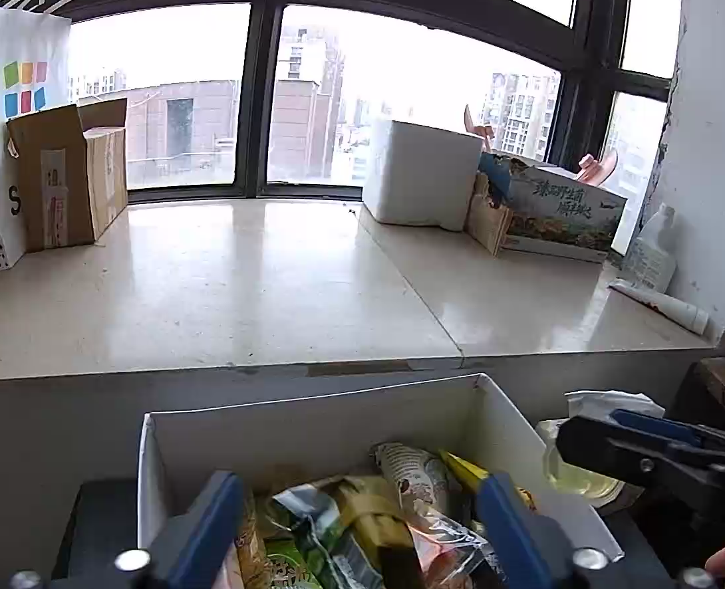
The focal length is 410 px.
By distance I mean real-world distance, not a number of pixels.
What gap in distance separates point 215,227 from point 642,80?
93.6 cm

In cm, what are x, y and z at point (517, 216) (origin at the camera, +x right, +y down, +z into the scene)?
(26.2, -14.2, 66.2)

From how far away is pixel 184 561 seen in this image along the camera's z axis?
6.6 centimetres

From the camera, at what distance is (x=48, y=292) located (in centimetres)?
37.6

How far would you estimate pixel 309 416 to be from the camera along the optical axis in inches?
12.00

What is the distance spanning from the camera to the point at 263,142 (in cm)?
74.7

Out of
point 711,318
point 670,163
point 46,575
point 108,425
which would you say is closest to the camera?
point 108,425

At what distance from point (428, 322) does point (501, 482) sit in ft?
1.036

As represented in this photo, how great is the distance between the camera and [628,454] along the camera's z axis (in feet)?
0.375

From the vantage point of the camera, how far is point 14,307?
34.1 cm

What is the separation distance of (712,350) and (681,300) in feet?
0.394

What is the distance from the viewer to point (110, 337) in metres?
0.317

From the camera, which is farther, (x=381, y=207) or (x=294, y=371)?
(x=381, y=207)

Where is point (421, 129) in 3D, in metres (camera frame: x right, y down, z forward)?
(0.094, -0.273, 0.628)

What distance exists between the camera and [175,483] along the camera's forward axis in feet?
0.943

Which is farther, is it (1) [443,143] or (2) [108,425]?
(1) [443,143]

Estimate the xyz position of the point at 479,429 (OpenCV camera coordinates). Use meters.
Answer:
(0.111, 0.125, 0.359)

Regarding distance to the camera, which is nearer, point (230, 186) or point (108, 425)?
point (108, 425)

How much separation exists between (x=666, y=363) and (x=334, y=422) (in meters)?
0.499

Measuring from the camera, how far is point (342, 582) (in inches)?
8.87

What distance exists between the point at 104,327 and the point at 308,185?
576 mm

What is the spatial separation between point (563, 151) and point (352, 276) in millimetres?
735

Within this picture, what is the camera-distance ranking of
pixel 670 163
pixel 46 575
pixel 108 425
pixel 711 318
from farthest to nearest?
pixel 670 163, pixel 711 318, pixel 46 575, pixel 108 425
